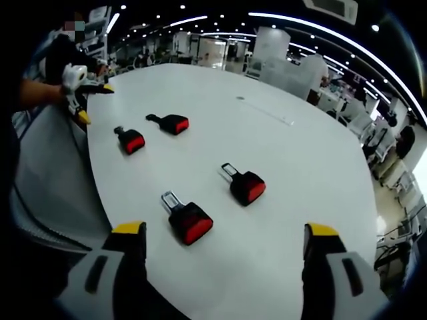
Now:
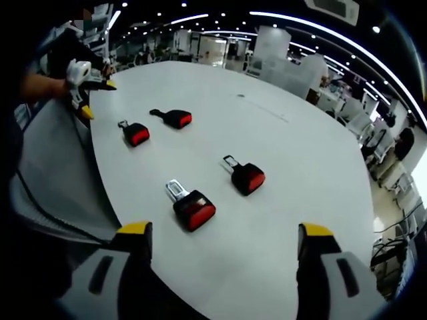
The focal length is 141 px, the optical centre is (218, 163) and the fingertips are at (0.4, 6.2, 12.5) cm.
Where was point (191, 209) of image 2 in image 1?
[187, 223]
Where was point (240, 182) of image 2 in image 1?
[239, 192]
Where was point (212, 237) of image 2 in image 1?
[210, 249]
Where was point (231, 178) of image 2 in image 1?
[230, 187]
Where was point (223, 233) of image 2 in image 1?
[221, 244]
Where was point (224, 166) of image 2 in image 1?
[222, 174]
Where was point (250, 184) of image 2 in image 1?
[250, 194]
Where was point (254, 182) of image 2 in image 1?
[254, 192]
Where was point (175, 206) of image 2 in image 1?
[170, 218]
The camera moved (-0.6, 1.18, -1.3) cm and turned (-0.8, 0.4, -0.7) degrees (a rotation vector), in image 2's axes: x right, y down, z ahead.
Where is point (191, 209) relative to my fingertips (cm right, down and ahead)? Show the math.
In image 1: (187, 223)
Lens distortion: too large to triangulate
Estimated depth: about 18.1 cm
Right of the camera: about -3.6 cm
Down from the camera: about 6.3 cm
From the fingertips = (right, down, depth) - fingertips = (-3.6, 6.3, 18.1) - (0.4, 6.2, 12.5) = (-4.0, 0.1, 5.6) cm
If I closed now, would that point be between the fingertips? no
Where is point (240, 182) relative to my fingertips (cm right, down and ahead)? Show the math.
In image 1: (239, 192)
Lens distortion: small
With the camera's turn undone = (239, 192) rotated by (0.8, -0.4, 0.7) degrees = (238, 190)
Disparity in y = 190 - 182 = 8 px, too small to triangulate
Estimated depth: about 23.5 cm
Right of the camera = (x - centre x) * depth / focal length = (240 - 218) * 23.5 / 141 = 3.7 cm
Down from the camera = (y - centre y) * depth / focal length = (182 - 163) * 23.5 / 141 = 3.2 cm
From the fingertips = (right, down, depth) - fingertips = (3.7, 3.2, 23.5) - (0.4, 6.2, 12.5) = (3.3, -3.0, 11.0) cm
If I closed now, would that point be between the fingertips? no
